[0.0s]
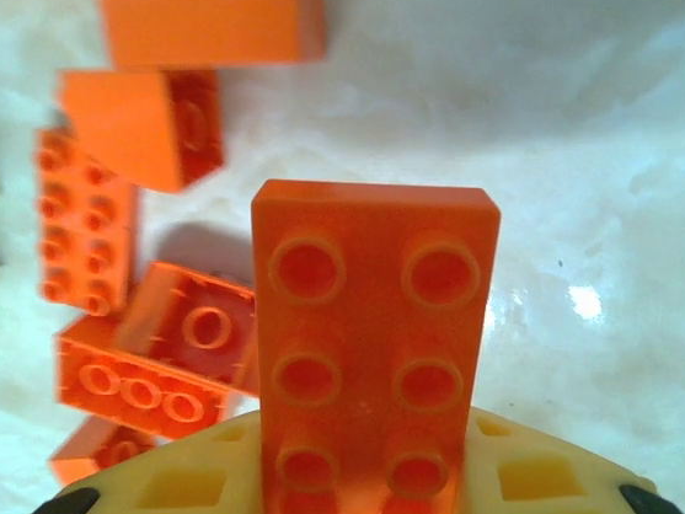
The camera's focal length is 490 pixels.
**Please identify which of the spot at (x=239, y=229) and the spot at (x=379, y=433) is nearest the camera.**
the spot at (x=379, y=433)

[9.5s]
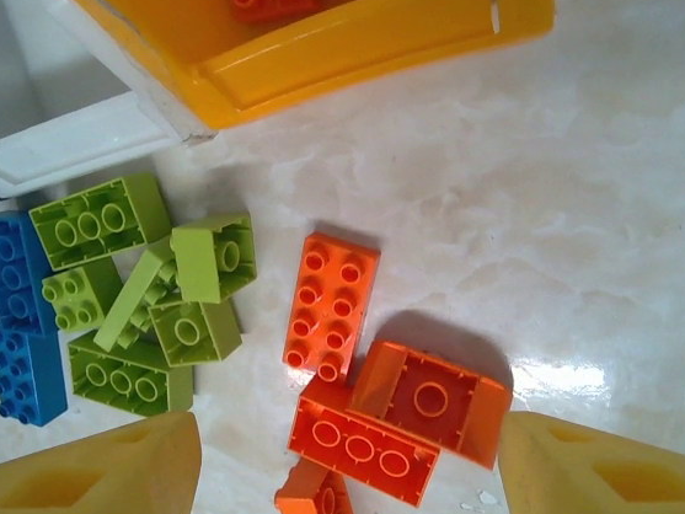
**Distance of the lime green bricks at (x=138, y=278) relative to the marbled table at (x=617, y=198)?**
194 mm

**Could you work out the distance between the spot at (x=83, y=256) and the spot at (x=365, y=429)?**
157 mm

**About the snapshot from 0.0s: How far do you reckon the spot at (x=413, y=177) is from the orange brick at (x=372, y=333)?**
87 mm

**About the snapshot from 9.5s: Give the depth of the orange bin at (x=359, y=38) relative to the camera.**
144 mm

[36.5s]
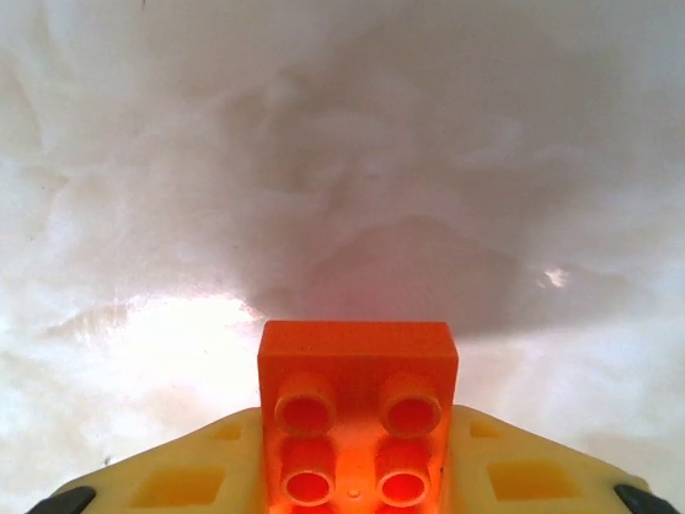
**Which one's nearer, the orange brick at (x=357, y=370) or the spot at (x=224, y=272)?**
the orange brick at (x=357, y=370)

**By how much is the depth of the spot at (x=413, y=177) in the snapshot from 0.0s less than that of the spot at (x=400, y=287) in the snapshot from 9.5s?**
58 mm

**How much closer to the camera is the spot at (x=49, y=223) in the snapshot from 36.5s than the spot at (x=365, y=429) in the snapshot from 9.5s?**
111 mm

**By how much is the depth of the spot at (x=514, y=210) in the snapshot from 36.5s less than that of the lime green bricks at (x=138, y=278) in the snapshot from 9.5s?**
118 mm

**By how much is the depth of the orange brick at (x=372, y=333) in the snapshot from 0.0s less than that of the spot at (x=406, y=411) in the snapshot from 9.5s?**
118 mm

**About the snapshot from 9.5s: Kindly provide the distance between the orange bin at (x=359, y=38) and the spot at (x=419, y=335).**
122 mm

